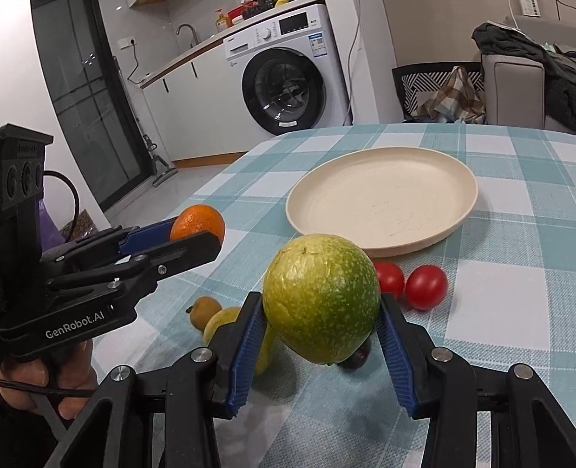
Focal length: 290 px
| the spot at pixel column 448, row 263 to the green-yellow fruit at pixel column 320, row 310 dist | 15.8 cm |
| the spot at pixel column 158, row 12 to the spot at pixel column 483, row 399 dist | 301.7 cm |
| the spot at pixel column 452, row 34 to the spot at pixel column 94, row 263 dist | 176.4 cm |
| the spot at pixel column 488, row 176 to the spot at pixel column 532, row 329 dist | 20.8 cm |
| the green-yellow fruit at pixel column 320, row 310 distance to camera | 9.0 cm |
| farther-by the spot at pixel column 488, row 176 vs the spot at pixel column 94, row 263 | 9.8 cm |
